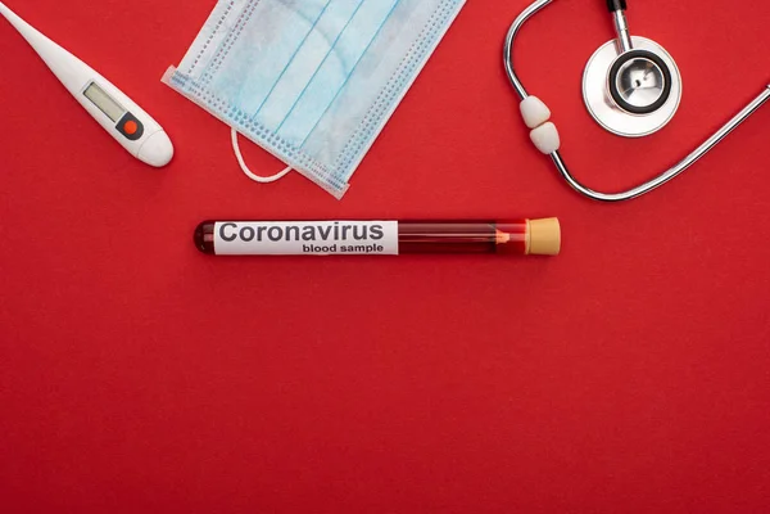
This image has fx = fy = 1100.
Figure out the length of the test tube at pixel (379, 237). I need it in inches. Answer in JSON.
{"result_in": 6.4}

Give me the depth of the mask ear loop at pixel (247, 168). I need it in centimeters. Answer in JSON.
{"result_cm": 50.1}

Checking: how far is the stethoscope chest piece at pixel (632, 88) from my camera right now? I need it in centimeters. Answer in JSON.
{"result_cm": 48.6}

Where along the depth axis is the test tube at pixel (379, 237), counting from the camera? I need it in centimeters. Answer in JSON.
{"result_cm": 48.9}

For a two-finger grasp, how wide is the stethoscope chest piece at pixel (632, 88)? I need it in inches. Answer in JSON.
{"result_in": 1.8}

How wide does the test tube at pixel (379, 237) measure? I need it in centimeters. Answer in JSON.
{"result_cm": 1.4}

